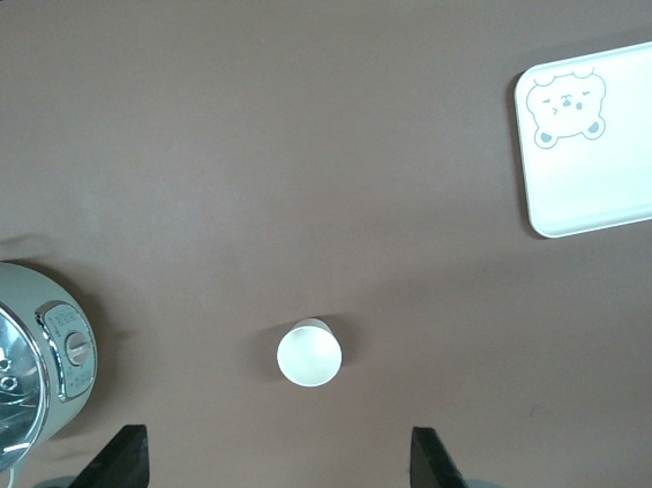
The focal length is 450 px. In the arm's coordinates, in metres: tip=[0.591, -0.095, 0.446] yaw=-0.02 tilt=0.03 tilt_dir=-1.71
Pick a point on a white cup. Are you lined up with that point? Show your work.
White cup: at (309, 352)
Spot straight below the gripper: (301, 287)
Gap right in the picture ≈ 0.010 m
Gap up in the picture ≈ -0.073 m
Picture right, in the arm's axes = (cos(yaw), sin(yaw)) = (cos(-0.02), sin(-0.02)) = (1.000, -0.020)
Picture up, in the arm's axes = (-sin(yaw), cos(yaw)) = (0.020, 1.000)
Move = gap right · picture right + gap up · picture up = 0.010 · (1.000, -0.020) + (-0.073) · (0.020, 1.000) = (0.009, -0.073) m
New position = tip + move = (0.591, -0.095) + (0.009, -0.073) = (0.600, -0.168) m
Distance to move = √(0.009² + (-0.073)²) = 0.074 m
Lined up (within 0.02 m)? 0.074 ≥ 0.02, so no
